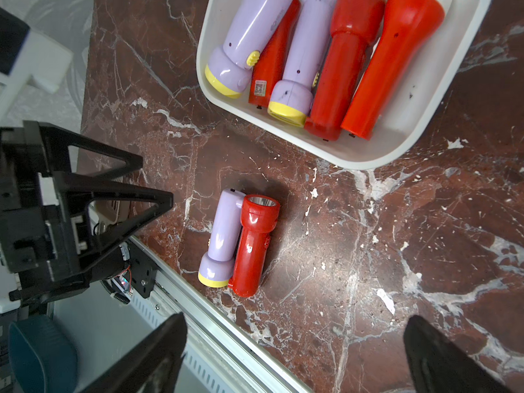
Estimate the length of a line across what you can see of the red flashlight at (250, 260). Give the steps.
Real size: about 12.2 cm
Endpoints: (243, 296), (263, 196)
Apparent size = sqrt((263 - 243)^2 + (296 - 196)^2) = 102 px
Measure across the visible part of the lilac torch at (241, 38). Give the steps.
Real size: about 3.8 cm
Endpoints: (228, 32), (262, 50)
Apparent size = sqrt((262 - 228)^2 + (50 - 32)^2) = 38 px
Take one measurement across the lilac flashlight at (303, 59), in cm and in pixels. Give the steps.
Real size: about 3.4 cm
Endpoints: (288, 55), (320, 64)
Apparent size = sqrt((320 - 288)^2 + (64 - 55)^2) = 33 px
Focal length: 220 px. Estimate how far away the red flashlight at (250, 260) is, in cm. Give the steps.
Depth = focal length * real size / apparent size = 220 * 12.2 / 102 = 26.3 cm
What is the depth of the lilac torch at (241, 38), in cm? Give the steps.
Depth = focal length * real size / apparent size = 220 * 3.8 / 38 = 22.0 cm
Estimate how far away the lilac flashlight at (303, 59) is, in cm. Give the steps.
Depth = focal length * real size / apparent size = 220 * 3.4 / 33 = 22.7 cm
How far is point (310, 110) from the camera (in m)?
0.231
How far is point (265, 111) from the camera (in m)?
0.274
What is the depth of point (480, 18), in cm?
13.9
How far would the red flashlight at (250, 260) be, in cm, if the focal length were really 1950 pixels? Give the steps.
Depth = focal length * real size / apparent size = 1950 * 12.2 / 102 = 233.2 cm
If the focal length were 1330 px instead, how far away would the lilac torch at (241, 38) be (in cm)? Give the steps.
Depth = focal length * real size / apparent size = 1330 * 3.8 / 38 = 133.0 cm
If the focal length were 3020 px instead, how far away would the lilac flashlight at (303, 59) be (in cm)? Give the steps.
Depth = focal length * real size / apparent size = 3020 * 3.4 / 33 = 311.2 cm
